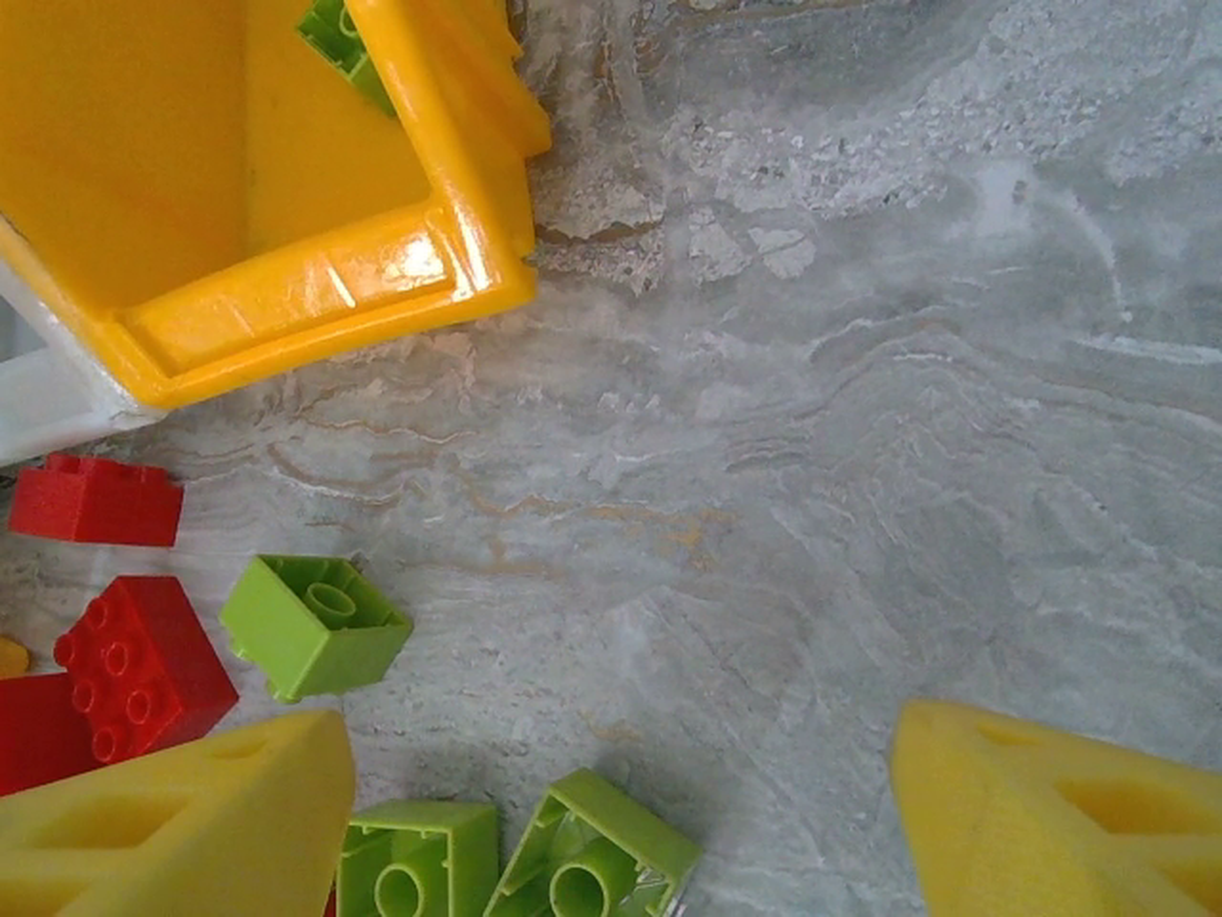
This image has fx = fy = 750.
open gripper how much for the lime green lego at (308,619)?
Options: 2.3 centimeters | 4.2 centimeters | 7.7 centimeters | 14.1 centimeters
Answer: 4.2 centimeters
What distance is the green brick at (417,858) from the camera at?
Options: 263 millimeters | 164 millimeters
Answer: 164 millimeters
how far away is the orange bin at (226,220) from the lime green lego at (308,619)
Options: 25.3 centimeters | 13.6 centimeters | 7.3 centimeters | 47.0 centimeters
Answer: 13.6 centimeters
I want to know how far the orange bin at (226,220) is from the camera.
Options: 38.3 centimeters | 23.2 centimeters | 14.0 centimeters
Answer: 23.2 centimeters
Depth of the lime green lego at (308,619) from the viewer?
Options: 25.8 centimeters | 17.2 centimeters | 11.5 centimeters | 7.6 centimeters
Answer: 17.2 centimeters
